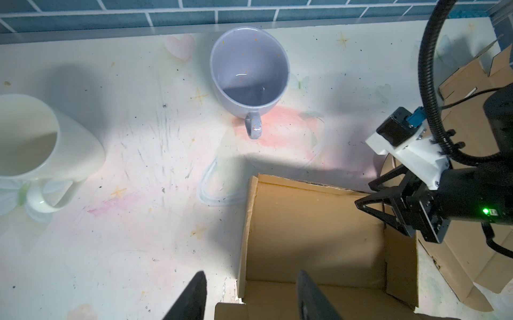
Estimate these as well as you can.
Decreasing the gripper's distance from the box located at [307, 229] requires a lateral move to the right.
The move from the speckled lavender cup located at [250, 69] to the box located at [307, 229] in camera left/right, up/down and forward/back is 4.1in to the right, 10.6in down and 0.1in forward.
